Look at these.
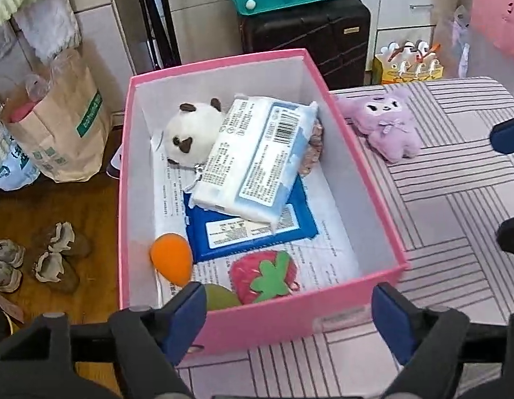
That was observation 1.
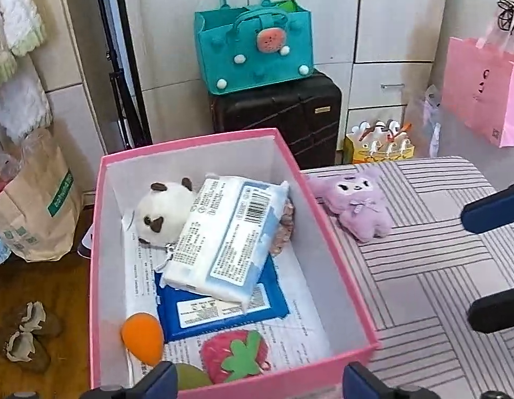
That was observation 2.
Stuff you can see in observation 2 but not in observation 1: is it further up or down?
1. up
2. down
1.
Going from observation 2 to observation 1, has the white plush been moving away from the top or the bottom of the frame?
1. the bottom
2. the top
1.
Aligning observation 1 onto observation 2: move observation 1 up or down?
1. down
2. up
1.
